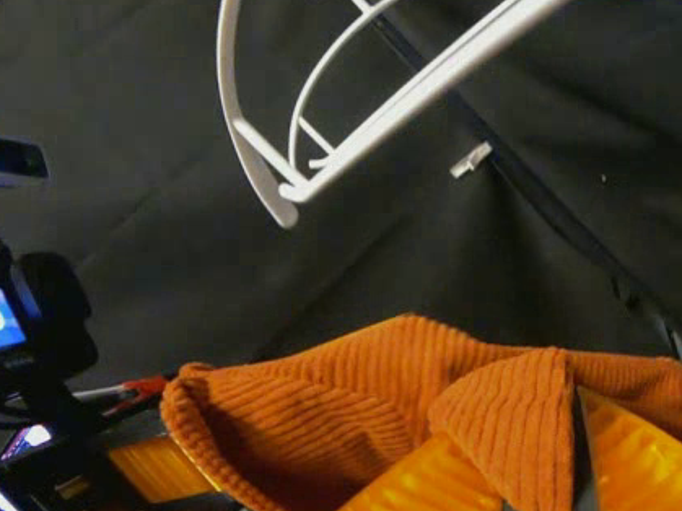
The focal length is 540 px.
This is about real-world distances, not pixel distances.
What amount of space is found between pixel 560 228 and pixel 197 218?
76.7 centimetres

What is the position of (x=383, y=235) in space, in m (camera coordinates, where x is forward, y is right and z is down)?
(1.142, 0.093, -0.050)

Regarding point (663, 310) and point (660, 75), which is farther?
point (663, 310)

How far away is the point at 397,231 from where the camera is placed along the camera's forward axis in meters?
1.147

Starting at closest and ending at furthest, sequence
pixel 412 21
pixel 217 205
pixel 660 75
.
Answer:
pixel 660 75
pixel 412 21
pixel 217 205

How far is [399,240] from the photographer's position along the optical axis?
3.779ft

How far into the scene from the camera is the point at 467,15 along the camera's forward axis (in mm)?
816

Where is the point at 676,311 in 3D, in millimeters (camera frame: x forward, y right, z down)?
(1085, 800, 192)

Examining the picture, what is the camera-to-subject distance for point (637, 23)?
541mm

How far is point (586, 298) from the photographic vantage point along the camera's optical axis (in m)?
1.151

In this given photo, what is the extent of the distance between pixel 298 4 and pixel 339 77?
7.80 inches

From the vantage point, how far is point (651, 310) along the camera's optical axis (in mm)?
1106

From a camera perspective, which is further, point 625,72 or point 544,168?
point 544,168

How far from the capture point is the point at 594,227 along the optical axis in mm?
999

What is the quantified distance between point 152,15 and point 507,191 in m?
0.890

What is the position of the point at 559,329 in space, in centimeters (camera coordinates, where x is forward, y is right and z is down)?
(123.5, 53.7, 22.9)

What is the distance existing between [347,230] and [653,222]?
0.654 m

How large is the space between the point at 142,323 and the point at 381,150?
2.168 feet

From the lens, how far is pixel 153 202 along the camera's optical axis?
1.026 metres

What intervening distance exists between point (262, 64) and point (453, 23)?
1.441ft

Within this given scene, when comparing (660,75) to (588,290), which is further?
(588,290)

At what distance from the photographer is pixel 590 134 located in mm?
862

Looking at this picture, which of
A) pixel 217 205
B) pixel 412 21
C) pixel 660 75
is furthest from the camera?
pixel 217 205
